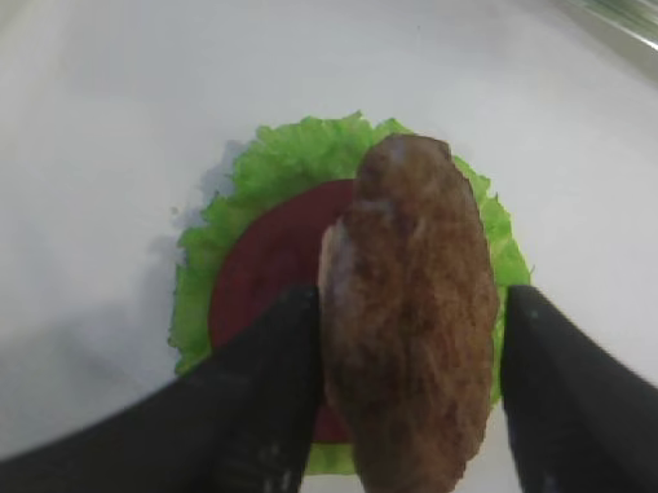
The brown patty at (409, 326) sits 1.4 centimeters from the gripper's fingertips.
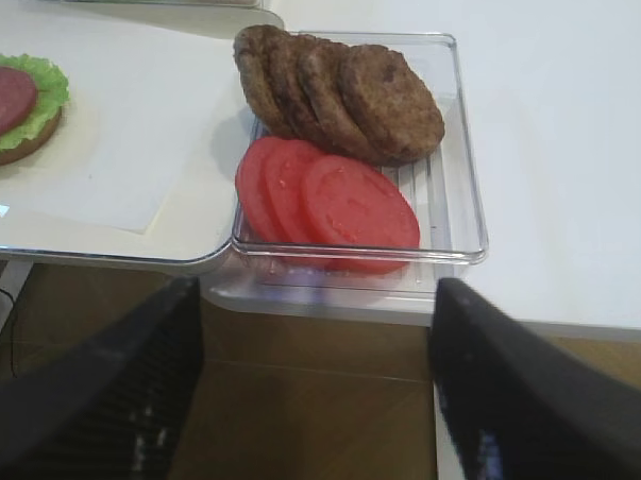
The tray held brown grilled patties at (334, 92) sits 22.4 centimeters from the gripper's fingertips.
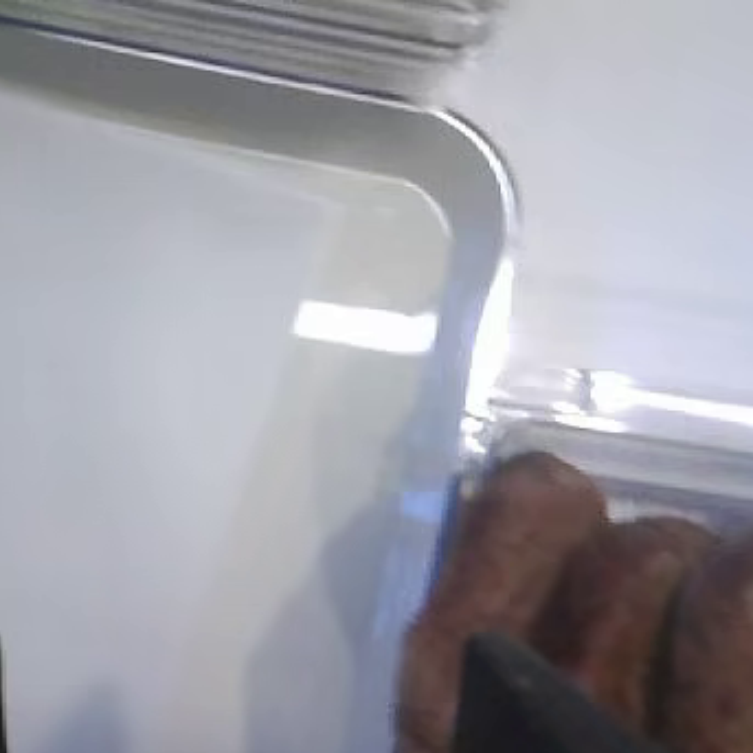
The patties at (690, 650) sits 12.4 centimeters from the gripper's fingertips.
